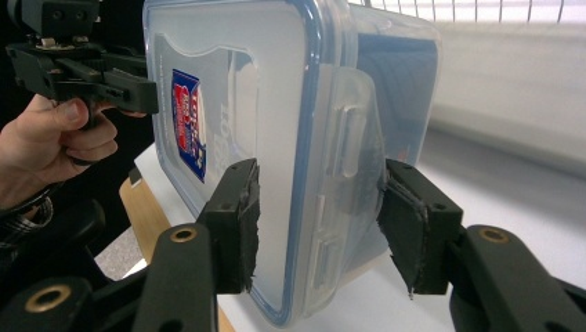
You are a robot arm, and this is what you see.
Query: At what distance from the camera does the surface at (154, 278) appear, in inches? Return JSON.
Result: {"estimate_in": 2}
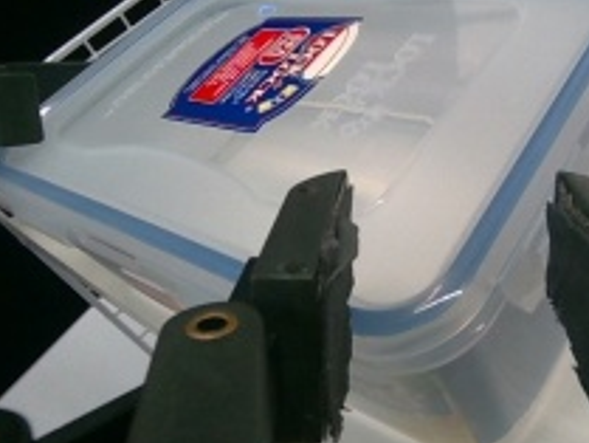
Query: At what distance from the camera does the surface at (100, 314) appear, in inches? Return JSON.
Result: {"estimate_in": 24}
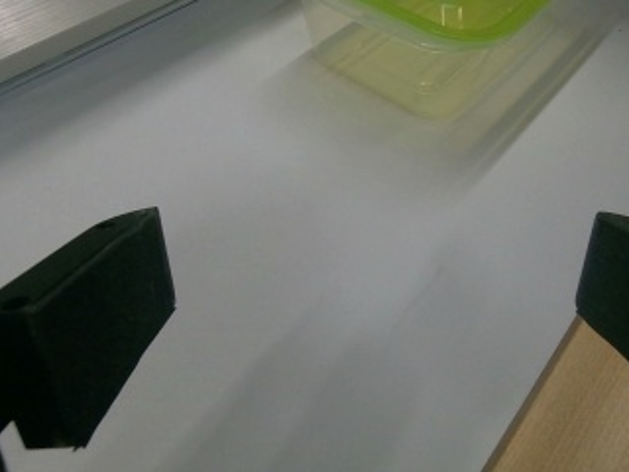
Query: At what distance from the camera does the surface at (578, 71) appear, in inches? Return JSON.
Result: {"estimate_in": 8}
